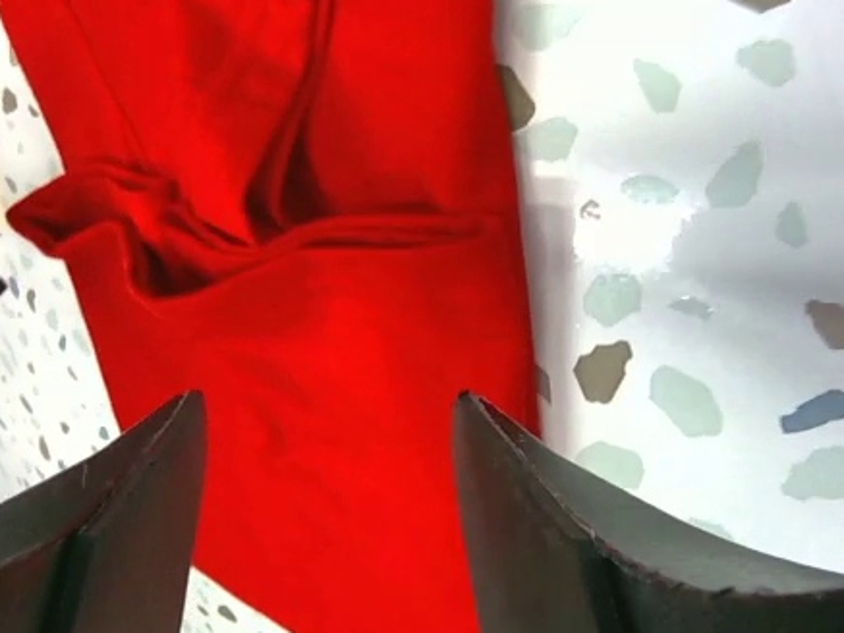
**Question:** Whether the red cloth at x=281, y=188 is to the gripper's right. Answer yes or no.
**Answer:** no

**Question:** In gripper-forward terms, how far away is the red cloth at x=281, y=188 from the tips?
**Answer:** 8.0 centimetres in the pointing direction.

